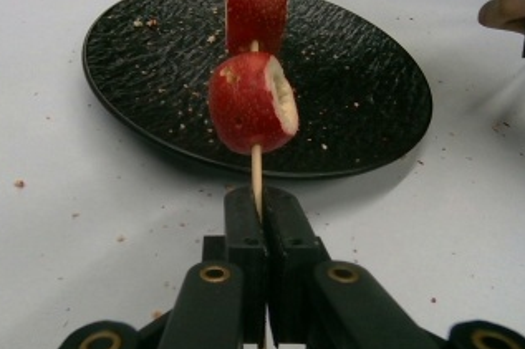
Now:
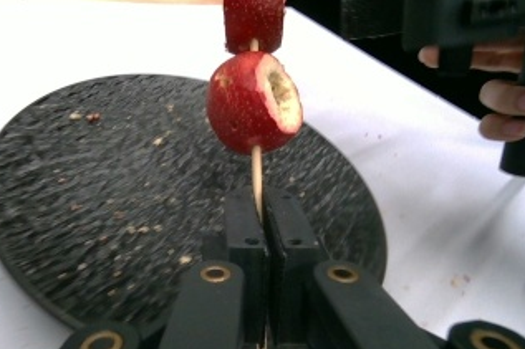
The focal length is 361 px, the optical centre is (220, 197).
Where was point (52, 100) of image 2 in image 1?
[115, 11]
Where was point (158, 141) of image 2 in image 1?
[211, 38]
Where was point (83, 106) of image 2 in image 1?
[141, 15]
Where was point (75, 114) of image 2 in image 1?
[137, 22]
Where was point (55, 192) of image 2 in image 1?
[142, 80]
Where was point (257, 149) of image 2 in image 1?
on the gripper
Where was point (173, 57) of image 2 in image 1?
out of view
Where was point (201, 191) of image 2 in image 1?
hidden
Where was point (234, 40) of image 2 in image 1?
on the gripper
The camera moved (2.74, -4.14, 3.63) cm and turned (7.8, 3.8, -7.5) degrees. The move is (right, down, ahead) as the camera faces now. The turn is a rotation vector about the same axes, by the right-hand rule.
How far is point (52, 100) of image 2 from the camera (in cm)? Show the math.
Same point in image 1: (115, 11)
Lens distortion: small
With the camera's turn undone = (115, 11) rotated by (-7.8, -3.8, 7.5) degrees = (117, 54)
Disparity in x = 117 - 52 = 65 px
Pixels from centre = 117 - 220 = -103 px
Depth = (focal length * move right - pixels from centre * move ahead) / disparity = (361 * 2.74 - (-103) * 3.63) / 65 = (989.14 - (-373.89)) / 65 = 1363.03 / 65 = 21.0 cm
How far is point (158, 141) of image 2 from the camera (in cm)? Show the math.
Same point in image 1: (211, 38)
Lens distortion: small
With the camera's turn undone = (211, 38) rotated by (-7.8, -3.8, 7.5) degrees = (205, 92)
Disparity in y = 92 - 141 = -49 px
Pixels from centre = 92 - 197 = -105 px
Depth = (focal length * move down - pixels from centre * move ahead) / disparity = (361 * (-4.14) - (-105) * 3.63) / (-49) = (-1494.54 - (-381.15)) / (-49) = -1113.39 / (-49) = 22.7 cm
